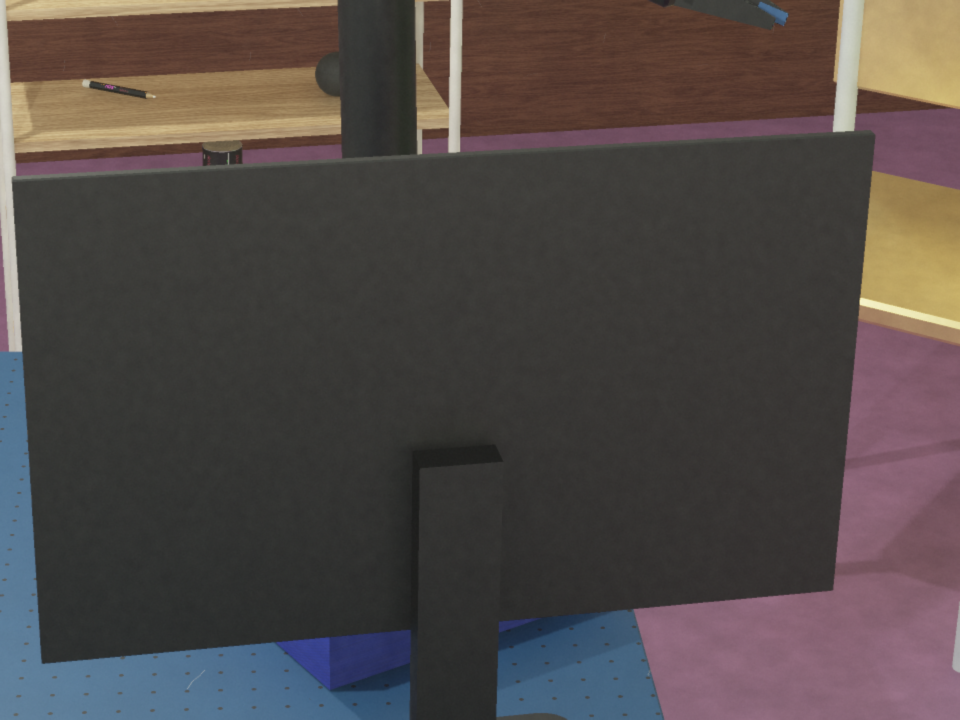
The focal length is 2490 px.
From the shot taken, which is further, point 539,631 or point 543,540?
point 539,631

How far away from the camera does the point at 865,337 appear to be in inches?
156.74

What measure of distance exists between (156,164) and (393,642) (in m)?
2.846

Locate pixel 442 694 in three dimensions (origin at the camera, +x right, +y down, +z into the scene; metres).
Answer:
(-0.025, 0.224, 1.671)

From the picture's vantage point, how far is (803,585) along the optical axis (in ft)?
5.671

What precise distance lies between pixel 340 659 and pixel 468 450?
0.310 meters

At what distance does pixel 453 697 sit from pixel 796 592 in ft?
0.828

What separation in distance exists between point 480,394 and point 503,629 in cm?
38.8

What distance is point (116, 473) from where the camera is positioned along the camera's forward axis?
1581 mm

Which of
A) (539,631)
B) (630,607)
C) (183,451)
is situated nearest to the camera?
(183,451)

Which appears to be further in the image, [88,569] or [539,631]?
[539,631]

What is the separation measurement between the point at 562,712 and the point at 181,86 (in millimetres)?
1717

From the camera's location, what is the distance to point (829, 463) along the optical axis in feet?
5.549

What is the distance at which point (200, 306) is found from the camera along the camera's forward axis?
154.5 centimetres

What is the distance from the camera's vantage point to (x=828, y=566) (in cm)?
172.6

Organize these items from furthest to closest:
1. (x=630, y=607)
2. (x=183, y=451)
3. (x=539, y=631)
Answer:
(x=539, y=631) > (x=630, y=607) > (x=183, y=451)

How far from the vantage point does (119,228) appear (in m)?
1.513

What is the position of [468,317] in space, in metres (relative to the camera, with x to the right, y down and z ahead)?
(-0.007, -0.027, 1.588)

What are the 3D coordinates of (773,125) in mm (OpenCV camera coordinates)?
(576, -460, 4894)

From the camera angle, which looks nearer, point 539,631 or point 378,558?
point 378,558

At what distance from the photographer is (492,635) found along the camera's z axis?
166.0 cm

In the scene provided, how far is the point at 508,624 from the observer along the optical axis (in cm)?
195.2

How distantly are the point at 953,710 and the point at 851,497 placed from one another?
544 millimetres
